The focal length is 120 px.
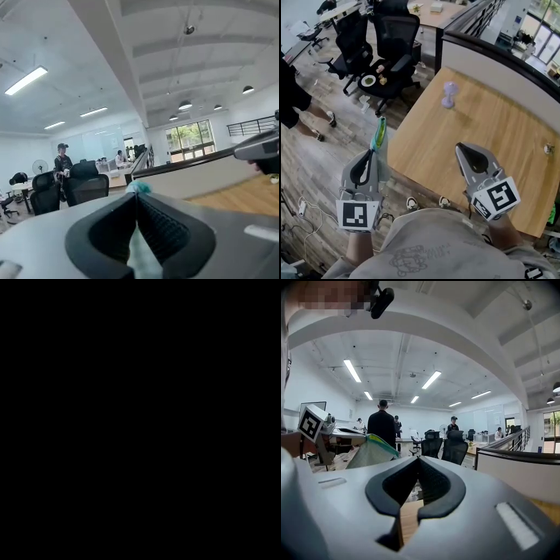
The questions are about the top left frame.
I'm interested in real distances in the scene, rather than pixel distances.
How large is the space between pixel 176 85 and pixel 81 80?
13.734 ft

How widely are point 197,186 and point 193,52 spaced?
174.99 inches

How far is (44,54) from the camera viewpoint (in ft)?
6.76

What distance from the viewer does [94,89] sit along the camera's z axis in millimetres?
4472

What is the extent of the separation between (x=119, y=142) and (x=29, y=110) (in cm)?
439.5

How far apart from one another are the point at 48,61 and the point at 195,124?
6937 mm

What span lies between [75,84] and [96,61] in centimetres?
132.7

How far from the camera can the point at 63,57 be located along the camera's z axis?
2.44 m

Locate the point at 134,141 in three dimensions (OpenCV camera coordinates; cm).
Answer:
(-25.0, 9.7, 574.2)

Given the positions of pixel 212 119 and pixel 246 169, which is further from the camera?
pixel 212 119

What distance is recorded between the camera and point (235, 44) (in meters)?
3.00

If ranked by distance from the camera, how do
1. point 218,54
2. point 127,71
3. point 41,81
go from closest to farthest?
point 127,71 < point 41,81 < point 218,54

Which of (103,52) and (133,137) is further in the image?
(133,137)

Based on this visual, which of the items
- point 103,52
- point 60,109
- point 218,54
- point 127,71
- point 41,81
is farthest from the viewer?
point 60,109

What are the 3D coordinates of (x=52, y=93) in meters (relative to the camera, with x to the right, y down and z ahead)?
(-3.153, -1.681, 3.689)

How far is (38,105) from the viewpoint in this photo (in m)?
4.03

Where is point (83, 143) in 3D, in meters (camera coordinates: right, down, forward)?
(-2.786, 0.230, 5.718)

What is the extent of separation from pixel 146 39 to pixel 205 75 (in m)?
3.57

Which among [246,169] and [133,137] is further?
[133,137]

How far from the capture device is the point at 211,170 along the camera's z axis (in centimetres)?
84.3

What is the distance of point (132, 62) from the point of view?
11.281 ft

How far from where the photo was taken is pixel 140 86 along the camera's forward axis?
195.67 inches

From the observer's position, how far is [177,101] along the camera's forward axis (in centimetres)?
661.5
